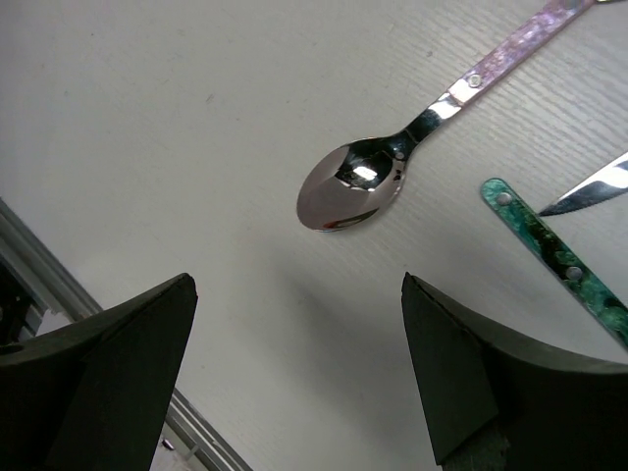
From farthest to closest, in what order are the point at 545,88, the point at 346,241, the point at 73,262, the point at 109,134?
the point at 73,262, the point at 109,134, the point at 346,241, the point at 545,88

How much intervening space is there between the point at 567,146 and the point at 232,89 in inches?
7.46

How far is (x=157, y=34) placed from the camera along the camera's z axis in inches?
10.25

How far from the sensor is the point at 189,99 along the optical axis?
257 mm

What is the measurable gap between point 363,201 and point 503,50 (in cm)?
9.6

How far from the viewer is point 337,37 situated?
8.31 inches

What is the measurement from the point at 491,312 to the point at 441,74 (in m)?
0.125

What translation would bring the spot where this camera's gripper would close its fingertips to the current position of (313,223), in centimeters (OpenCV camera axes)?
(0.6, -2.6, 5.8)

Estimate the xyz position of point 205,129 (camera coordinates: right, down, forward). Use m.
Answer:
(-0.073, -0.075, 0.256)

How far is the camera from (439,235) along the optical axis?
0.205 meters

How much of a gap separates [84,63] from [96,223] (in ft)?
0.407

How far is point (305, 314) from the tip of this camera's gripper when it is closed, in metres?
0.100

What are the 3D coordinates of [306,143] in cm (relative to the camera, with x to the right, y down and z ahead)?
(-0.5, -5.8, 22.8)

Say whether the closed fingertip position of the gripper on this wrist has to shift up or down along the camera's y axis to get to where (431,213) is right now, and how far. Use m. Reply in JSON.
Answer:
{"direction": "up", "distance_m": 0.031}

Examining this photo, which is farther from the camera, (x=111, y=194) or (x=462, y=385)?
(x=111, y=194)

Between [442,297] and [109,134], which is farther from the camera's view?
[109,134]

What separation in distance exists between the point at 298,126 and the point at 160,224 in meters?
0.132

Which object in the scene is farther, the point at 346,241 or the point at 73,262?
the point at 73,262

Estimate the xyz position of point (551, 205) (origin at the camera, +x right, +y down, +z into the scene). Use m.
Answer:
(0.113, -0.017, 0.181)

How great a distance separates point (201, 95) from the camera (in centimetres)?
25.3

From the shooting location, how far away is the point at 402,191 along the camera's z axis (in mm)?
209

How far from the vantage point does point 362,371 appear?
0.235 metres

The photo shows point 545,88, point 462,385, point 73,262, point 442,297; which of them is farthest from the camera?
point 73,262

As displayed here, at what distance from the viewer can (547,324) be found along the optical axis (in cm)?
19.0

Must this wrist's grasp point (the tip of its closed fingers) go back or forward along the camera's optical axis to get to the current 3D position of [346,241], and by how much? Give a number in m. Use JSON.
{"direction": "forward", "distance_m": 0.077}

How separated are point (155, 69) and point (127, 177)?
82 millimetres

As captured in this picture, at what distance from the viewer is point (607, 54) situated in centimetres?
16.5
